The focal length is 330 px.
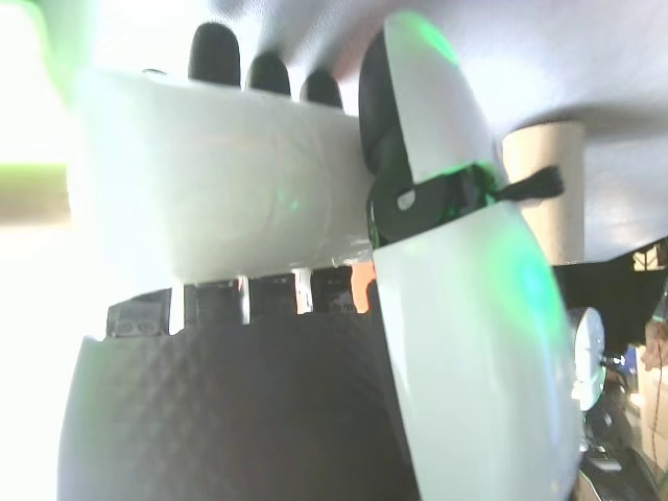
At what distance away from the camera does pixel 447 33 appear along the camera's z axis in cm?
10.7

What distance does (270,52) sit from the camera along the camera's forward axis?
4.33 inches

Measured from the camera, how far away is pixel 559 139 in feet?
0.492
